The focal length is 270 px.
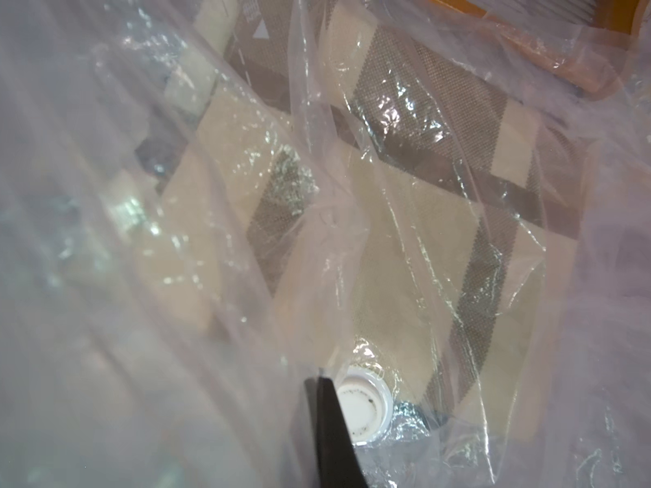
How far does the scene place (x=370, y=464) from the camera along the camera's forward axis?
0.202 m

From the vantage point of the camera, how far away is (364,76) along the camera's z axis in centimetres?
15.0

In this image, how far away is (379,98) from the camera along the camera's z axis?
152 mm

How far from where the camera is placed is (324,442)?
0.223ft

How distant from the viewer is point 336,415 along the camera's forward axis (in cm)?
7.6

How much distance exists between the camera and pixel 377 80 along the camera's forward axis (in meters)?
0.152

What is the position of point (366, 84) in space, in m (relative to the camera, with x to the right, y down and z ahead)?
(0.022, -0.081, 0.150)

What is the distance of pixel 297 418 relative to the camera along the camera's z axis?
2.95 inches

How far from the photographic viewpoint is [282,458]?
6.5 cm

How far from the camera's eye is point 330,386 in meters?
0.089
